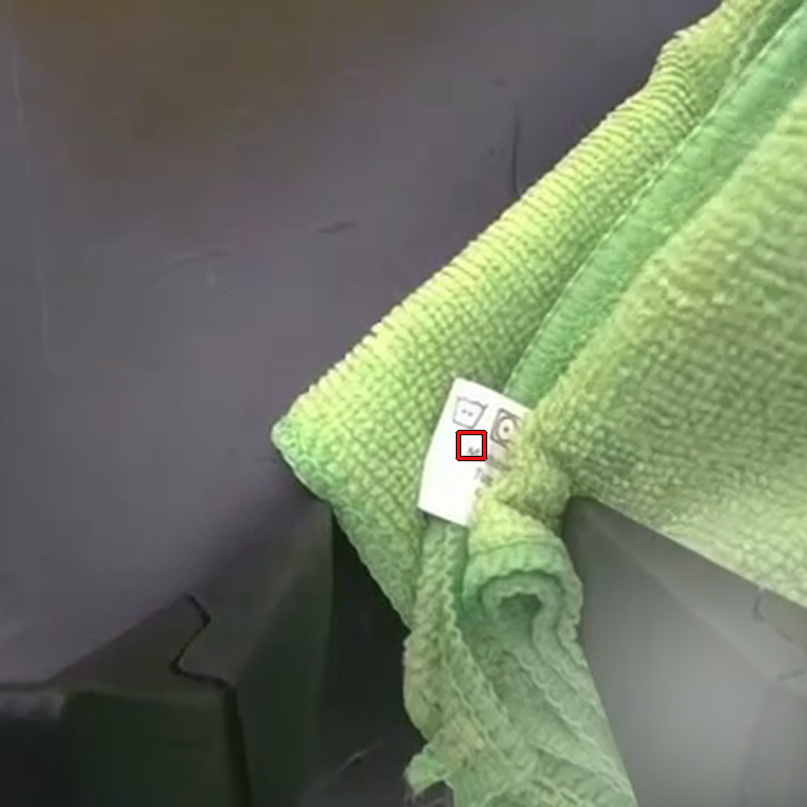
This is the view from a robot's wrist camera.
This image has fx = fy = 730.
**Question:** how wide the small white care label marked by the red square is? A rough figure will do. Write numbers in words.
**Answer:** one centimetre

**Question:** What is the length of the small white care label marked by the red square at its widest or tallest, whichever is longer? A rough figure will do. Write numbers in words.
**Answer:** two centimetres

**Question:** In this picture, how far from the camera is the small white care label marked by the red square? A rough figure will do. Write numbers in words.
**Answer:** eleven centimetres

